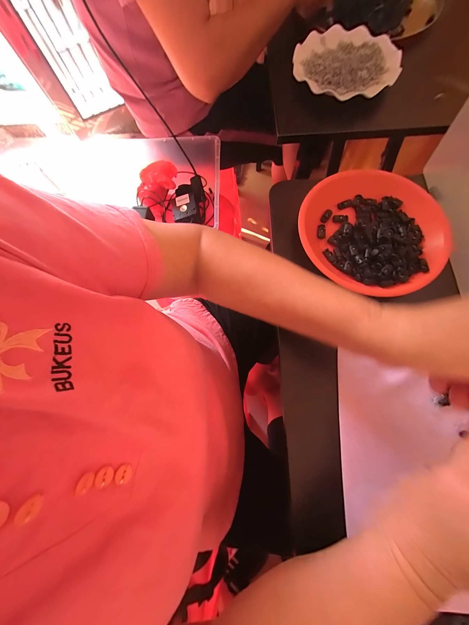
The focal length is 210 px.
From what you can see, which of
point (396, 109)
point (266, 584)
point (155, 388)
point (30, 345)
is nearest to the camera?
point (30, 345)

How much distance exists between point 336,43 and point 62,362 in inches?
26.95

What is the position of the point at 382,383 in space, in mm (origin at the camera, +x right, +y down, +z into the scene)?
(179, 86, 259)

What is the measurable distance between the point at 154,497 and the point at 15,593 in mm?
75

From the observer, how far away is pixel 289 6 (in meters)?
0.39

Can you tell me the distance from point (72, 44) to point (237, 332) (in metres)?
1.52

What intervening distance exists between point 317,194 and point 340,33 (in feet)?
1.24

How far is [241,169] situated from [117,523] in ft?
4.85

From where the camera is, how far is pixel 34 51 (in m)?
1.40

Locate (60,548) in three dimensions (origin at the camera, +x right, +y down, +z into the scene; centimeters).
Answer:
(-10.0, 13.6, 12.3)

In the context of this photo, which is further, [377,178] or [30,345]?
[377,178]

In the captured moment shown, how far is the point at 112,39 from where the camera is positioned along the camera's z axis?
45.0 centimetres

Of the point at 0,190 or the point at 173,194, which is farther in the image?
the point at 173,194

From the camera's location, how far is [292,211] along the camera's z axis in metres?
0.37

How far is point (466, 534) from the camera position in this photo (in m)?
0.13

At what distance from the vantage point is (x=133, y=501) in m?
0.16

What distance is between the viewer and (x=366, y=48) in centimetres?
37.8

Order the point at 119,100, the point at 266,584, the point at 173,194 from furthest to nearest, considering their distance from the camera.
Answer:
the point at 119,100 → the point at 173,194 → the point at 266,584

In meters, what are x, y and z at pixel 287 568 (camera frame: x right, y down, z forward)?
(0.051, 0.242, 0.203)

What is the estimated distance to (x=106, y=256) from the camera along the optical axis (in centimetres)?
16.4

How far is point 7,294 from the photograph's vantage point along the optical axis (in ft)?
0.39

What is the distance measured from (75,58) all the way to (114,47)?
3.136ft
